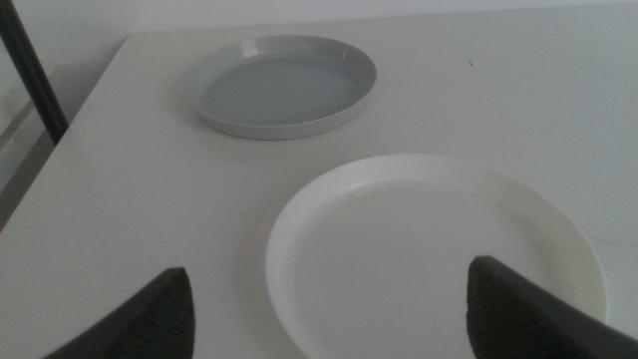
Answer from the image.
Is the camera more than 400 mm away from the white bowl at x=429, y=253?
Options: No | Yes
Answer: No
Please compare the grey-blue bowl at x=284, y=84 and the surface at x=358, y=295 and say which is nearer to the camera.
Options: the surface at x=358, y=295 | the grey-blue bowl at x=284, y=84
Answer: the surface at x=358, y=295
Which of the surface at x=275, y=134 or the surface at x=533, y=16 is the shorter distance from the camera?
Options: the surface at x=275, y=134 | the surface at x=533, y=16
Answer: the surface at x=275, y=134
